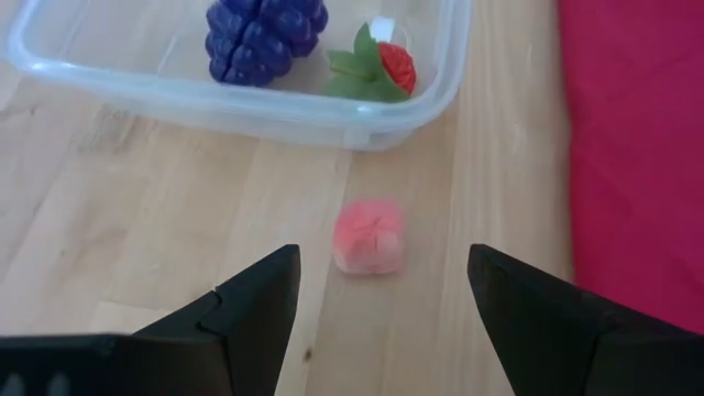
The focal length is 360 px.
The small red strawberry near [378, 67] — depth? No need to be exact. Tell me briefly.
The distance between the lens and the small red strawberry near [378, 67] is 15 cm.
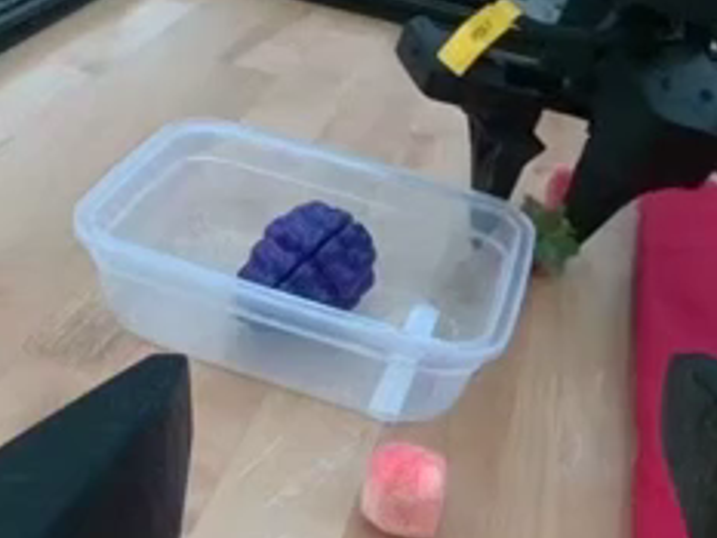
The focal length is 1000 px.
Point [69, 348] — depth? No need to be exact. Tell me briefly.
The distance between the lens and point [69, 348] is 39 cm.
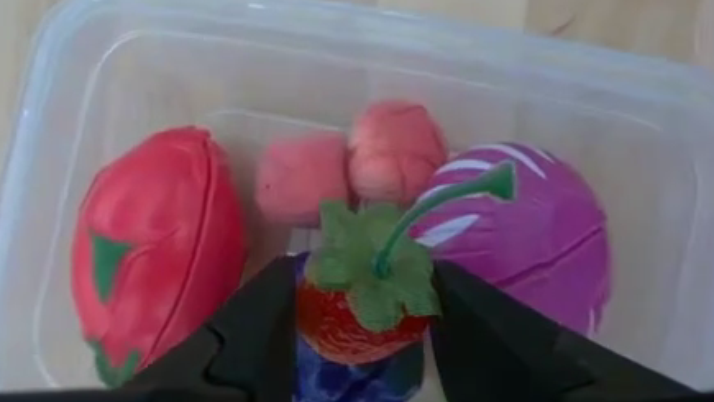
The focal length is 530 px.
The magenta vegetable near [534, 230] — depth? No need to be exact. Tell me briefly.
The distance between the lens and the magenta vegetable near [534, 230] is 12 cm.
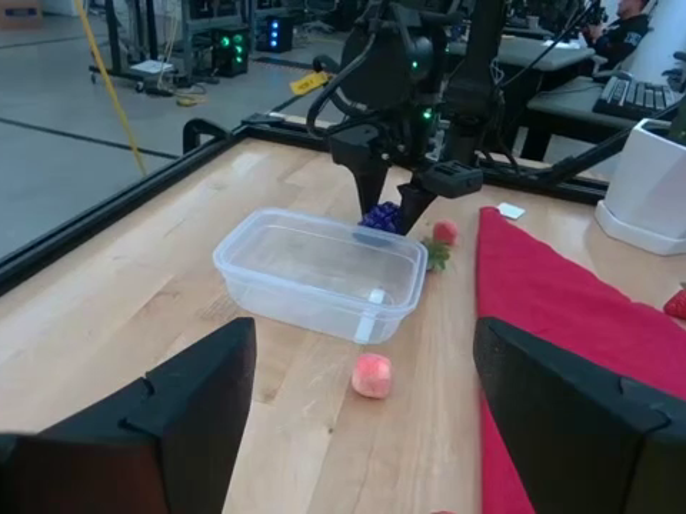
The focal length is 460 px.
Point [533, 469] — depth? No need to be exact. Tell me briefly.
The distance between the lens and point [533, 469] is 8 cm.
